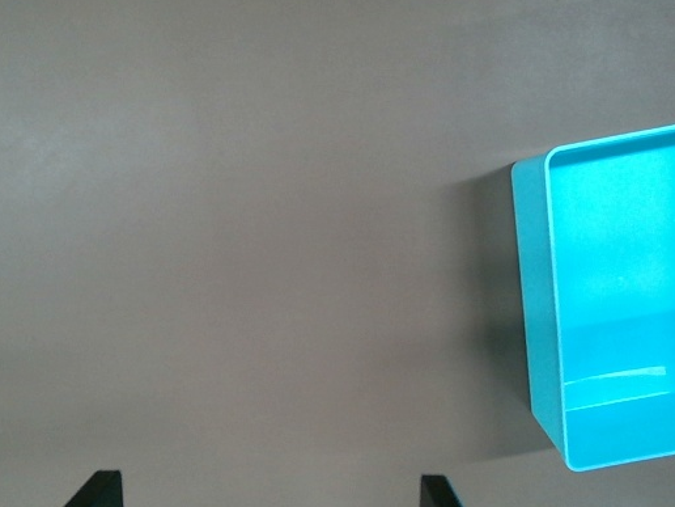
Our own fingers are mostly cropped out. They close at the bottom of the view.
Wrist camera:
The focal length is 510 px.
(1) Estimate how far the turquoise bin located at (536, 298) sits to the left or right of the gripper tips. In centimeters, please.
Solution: 25.1 right
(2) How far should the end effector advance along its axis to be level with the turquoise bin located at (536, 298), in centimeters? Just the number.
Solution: 36.2
